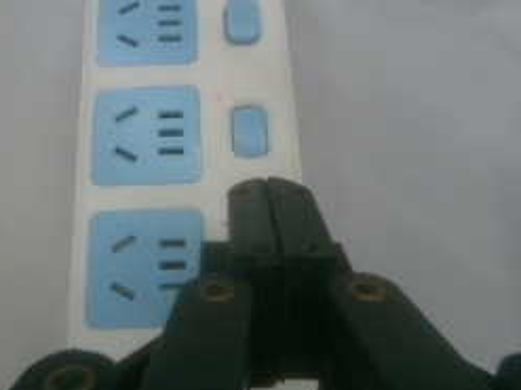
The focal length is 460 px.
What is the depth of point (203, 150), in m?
0.15
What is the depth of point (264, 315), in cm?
7.9
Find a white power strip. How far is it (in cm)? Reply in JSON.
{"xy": [186, 100], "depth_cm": 15.1}
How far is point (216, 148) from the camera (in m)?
0.15
